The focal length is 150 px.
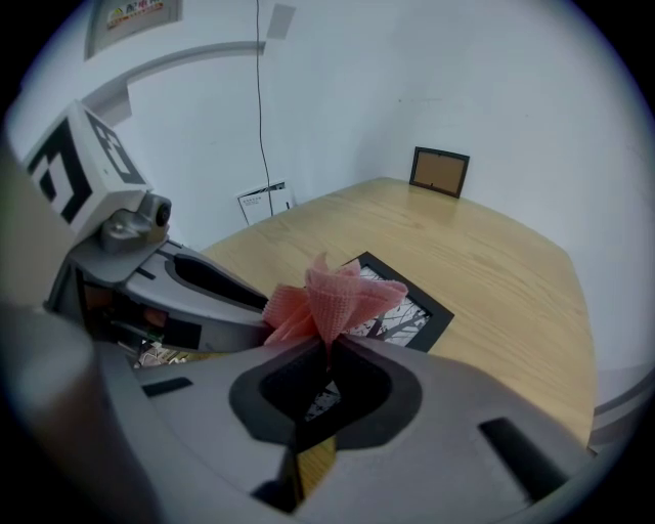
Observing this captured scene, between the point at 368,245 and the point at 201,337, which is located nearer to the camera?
the point at 201,337

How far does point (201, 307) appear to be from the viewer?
6.7 cm

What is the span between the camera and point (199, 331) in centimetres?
6.2

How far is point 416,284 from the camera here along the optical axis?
0.153 meters

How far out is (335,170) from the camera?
0.639 meters

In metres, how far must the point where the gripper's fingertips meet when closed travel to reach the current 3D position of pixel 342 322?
0.024

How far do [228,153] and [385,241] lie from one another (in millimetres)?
884

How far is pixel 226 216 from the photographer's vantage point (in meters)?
0.783

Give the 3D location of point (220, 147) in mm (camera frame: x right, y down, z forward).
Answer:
(-539, -557, 580)

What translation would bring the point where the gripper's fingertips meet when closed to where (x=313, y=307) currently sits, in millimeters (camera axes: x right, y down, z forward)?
(-2, -22, -12)

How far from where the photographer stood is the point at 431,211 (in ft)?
0.882

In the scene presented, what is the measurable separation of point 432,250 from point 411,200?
182mm

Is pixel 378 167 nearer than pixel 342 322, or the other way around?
pixel 342 322

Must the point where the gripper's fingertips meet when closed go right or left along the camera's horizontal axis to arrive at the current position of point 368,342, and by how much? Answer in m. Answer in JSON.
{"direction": "right", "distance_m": 0.032}

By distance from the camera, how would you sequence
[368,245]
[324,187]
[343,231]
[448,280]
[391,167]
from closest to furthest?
[448,280] → [368,245] → [343,231] → [391,167] → [324,187]

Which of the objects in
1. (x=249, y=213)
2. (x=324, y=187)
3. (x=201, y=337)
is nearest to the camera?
(x=201, y=337)

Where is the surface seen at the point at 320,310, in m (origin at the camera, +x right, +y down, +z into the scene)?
(-0.005, 0.032, 0.093)

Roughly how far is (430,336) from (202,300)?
15.9cm

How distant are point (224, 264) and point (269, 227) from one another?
110 mm

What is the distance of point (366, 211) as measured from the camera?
29.0 cm

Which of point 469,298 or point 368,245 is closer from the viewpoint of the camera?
point 469,298

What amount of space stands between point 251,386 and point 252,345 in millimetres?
56

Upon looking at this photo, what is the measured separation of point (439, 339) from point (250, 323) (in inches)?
5.82

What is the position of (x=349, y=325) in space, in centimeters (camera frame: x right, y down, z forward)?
(1.4, 4.5, 9.9)

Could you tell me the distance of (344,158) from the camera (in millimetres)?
564

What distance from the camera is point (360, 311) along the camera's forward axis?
0.097 m

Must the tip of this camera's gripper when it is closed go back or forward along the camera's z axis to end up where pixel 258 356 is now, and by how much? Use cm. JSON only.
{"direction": "back", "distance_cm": 4.1}
